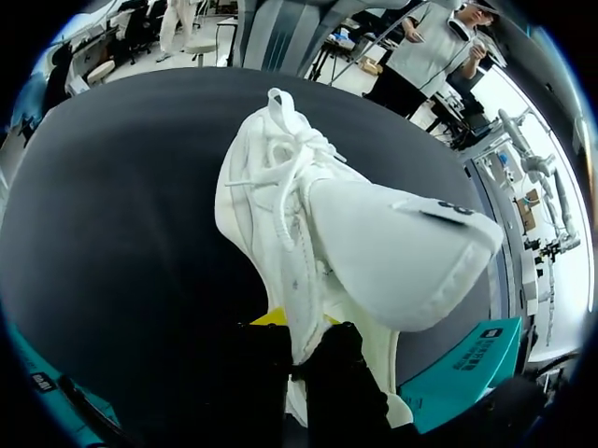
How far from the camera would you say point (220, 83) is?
303 millimeters
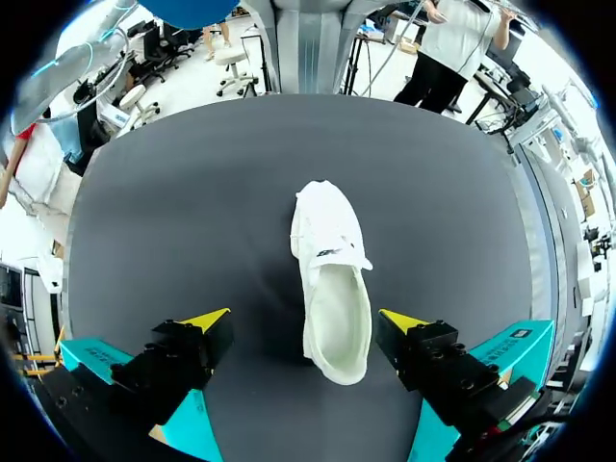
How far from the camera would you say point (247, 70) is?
1588 millimeters
